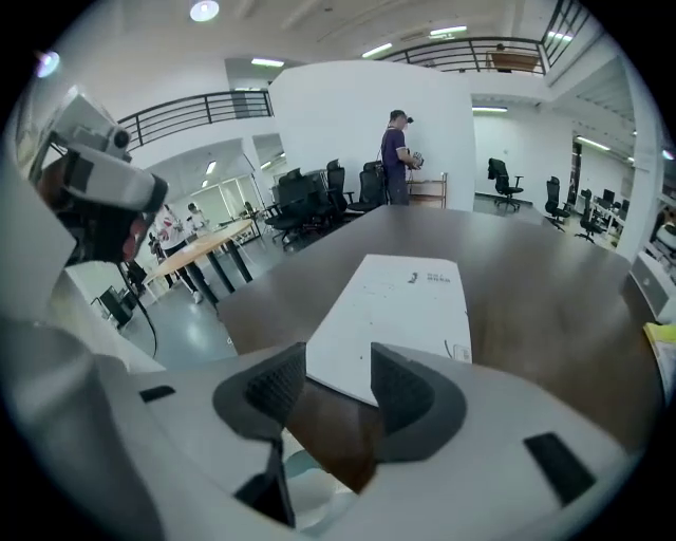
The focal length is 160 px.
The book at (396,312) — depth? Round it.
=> 0.21 meters.
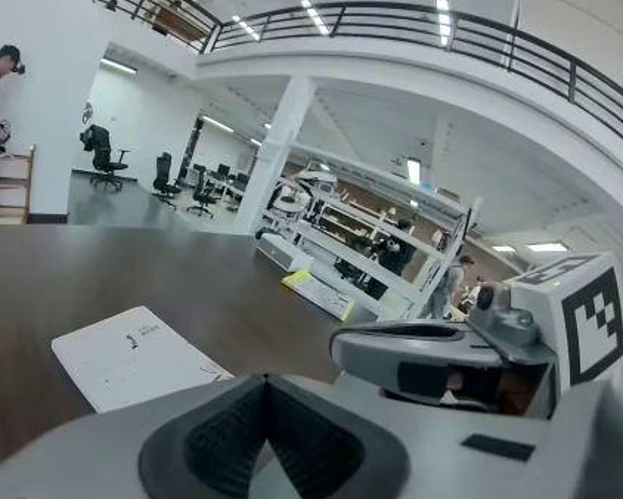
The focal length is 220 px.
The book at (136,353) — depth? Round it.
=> 0.25 meters.
